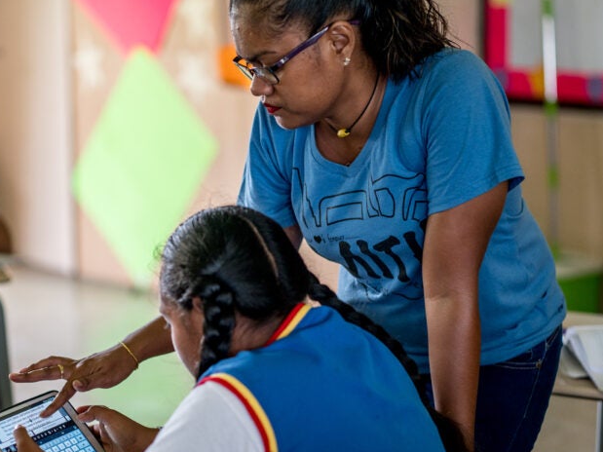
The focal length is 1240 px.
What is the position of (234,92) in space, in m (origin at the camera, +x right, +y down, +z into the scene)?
(-0.27, -0.54, 4.96)

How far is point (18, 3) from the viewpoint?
19.1ft

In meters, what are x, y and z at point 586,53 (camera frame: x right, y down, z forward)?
(0.98, -0.59, 4.30)

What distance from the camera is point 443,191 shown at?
1613mm

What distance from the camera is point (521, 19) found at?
4426mm

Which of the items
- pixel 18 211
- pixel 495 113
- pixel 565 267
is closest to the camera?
pixel 495 113

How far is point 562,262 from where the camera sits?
168 inches

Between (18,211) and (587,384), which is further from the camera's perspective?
(18,211)

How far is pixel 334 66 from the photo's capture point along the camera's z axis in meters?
1.63

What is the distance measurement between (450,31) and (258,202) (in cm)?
37

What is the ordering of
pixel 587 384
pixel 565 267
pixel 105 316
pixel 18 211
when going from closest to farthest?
pixel 587 384 < pixel 565 267 < pixel 105 316 < pixel 18 211

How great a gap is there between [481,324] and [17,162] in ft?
15.1

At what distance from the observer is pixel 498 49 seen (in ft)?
14.7

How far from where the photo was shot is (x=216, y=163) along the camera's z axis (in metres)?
5.05

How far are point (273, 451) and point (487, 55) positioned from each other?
134 inches

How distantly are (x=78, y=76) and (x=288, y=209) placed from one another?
3894 millimetres

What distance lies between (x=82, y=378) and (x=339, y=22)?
1.97 ft

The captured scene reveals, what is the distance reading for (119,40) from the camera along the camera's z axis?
211 inches

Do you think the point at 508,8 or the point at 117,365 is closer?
the point at 117,365

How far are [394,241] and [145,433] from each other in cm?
43

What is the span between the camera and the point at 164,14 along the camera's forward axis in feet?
16.9

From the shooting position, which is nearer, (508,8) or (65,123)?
(508,8)

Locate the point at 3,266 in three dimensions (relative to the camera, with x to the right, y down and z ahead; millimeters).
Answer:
(-729, 99, 3001)
